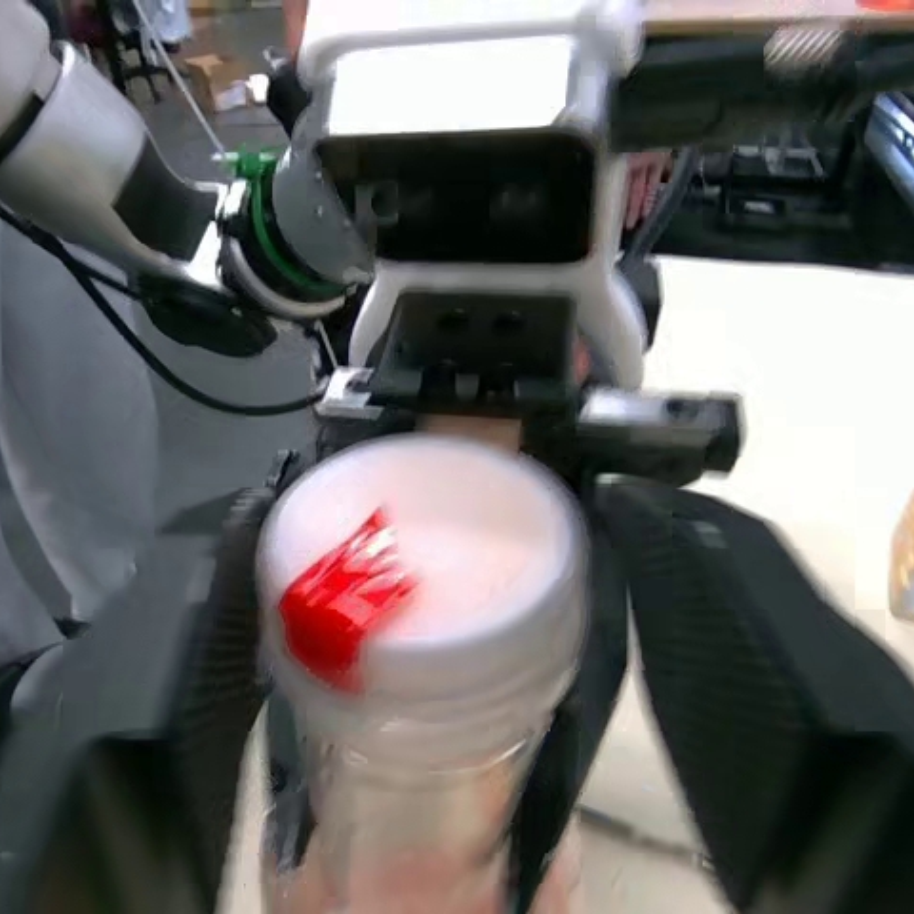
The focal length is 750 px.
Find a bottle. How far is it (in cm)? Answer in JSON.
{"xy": [425, 560], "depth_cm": 8.6}
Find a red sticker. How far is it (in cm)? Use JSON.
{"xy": [357, 589], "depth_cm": 8.2}
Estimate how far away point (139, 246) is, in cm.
32.5
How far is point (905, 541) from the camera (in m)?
0.319
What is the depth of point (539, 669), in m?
0.082
